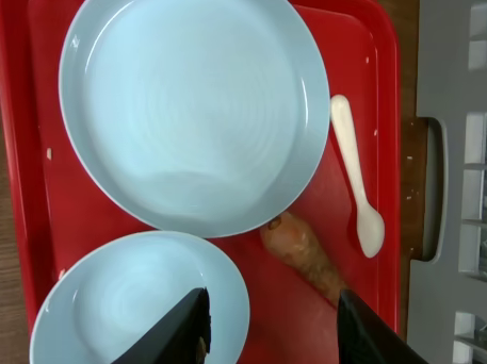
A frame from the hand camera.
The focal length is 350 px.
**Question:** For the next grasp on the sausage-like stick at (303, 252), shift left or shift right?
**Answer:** right

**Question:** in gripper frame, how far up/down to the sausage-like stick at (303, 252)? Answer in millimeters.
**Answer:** down: 88 mm

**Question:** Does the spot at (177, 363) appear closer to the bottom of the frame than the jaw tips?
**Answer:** yes

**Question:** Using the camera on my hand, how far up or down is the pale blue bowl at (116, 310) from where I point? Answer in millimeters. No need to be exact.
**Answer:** down: 106 mm

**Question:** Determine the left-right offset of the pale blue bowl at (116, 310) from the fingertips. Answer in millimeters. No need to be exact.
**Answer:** left: 106 mm

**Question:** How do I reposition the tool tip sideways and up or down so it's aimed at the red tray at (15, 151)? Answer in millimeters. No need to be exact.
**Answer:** left: 144 mm / up: 5 mm

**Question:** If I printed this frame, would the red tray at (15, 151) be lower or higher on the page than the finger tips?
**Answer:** higher

